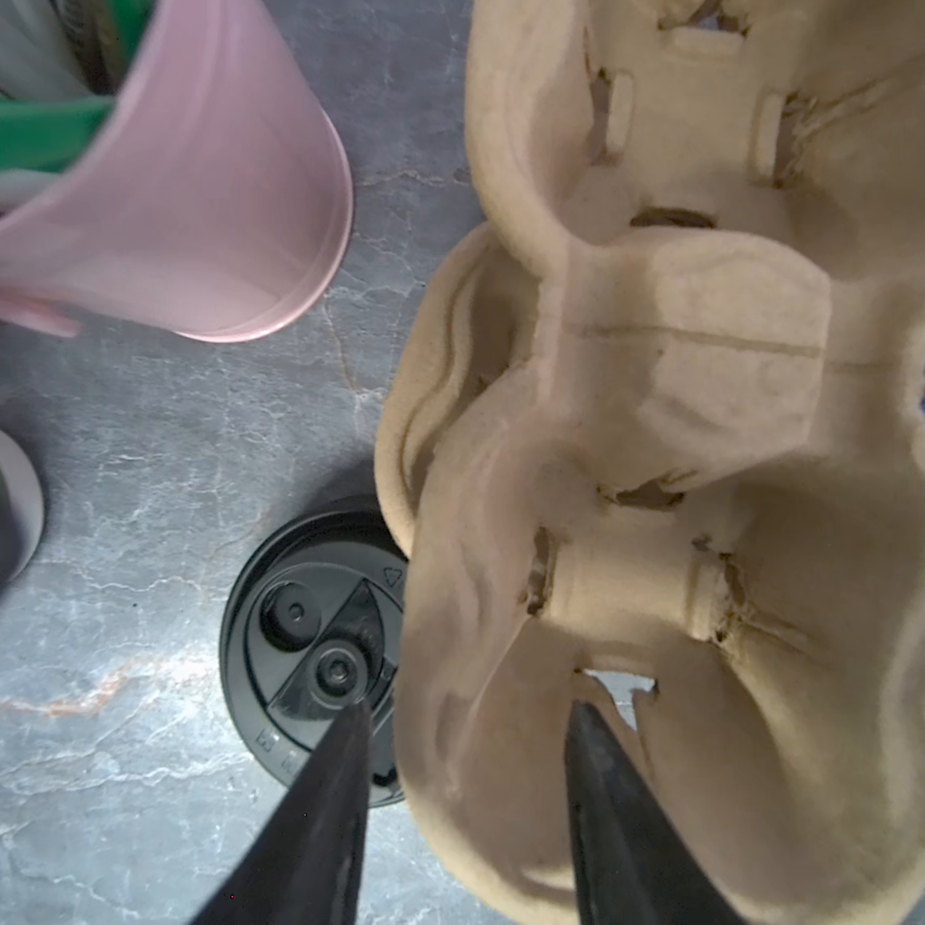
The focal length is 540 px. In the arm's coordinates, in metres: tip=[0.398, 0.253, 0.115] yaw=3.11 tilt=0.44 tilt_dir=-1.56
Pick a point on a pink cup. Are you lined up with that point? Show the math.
Pink cup: pixel (205, 217)
Where the gripper would land: (460, 725)
Gap right in the image ~ -0.049 m
Gap up in the image ~ 0.089 m
Image right, in the arm's axes = (cos(yaw), sin(yaw)) = (cos(3.11), sin(3.11)) = (-1.000, 0.032)
Image up, in the arm's axes = (-sin(yaw), cos(yaw)) = (-0.032, -1.000)
Move = gap right * image right + gap up * image up = -0.049 * (-1.000, 0.032) + 0.089 * (-0.032, -1.000) = (0.046, -0.091) m
Target = tip + move = (0.398, 0.253) + (0.046, -0.091) = (0.444, 0.162) m
Length of the move = sqrt(0.046**2 + (-0.091)**2) = 0.102 m
Lined up (within 0.02 m)? 0.102 >= 0.02, so no
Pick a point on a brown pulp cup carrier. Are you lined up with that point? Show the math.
Brown pulp cup carrier: pixel (687, 365)
Where the gripper would land: (460, 725)
Gap right in the image ~ 0.040 m
Gap up in the image ~ 0.060 m
Image right, in the arm's axes = (cos(yaw), sin(yaw)) = (cos(3.11), sin(3.11)) = (-1.000, 0.032)
Image up, in the arm's axes = (-sin(yaw), cos(yaw)) = (-0.032, -1.000)
Move = gap right * image right + gap up * image up = 0.040 * (-1.000, 0.032) + 0.060 * (-0.032, -1.000) = (-0.042, -0.059) m
Target = tip + move = (0.398, 0.253) + (-0.042, -0.059) = (0.356, 0.194) m
Length of the move = sqrt((-0.042)**2 + (-0.059)**2) = 0.072 m
Lined up (within 0.02 m)? 0.072 >= 0.02, so no
